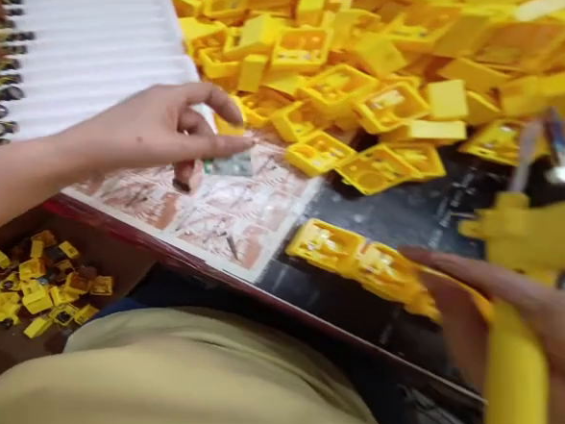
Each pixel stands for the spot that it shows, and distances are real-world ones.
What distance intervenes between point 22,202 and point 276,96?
1.009 ft

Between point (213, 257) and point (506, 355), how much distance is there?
16.9cm

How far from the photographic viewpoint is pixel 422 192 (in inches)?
14.94

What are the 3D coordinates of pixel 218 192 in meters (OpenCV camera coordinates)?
(-0.058, -0.025, 0.311)

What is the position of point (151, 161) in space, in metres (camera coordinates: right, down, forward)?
(-0.069, -0.038, 0.164)

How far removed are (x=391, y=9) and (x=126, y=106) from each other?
1.107 ft

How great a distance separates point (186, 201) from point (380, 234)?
0.175 m

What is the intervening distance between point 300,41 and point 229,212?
225mm

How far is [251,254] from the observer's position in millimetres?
301

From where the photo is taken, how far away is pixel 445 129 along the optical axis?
35.6 centimetres

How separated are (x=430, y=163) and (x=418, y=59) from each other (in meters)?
0.136

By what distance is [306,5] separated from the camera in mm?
323

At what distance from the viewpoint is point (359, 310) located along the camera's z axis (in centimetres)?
32.0

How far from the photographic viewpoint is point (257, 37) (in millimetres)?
306

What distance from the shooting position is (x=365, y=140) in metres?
0.382

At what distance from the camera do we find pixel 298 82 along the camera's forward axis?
323mm

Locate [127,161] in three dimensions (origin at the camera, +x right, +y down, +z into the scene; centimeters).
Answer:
(-8.0, -3.7, 15.5)

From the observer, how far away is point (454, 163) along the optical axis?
1.337ft
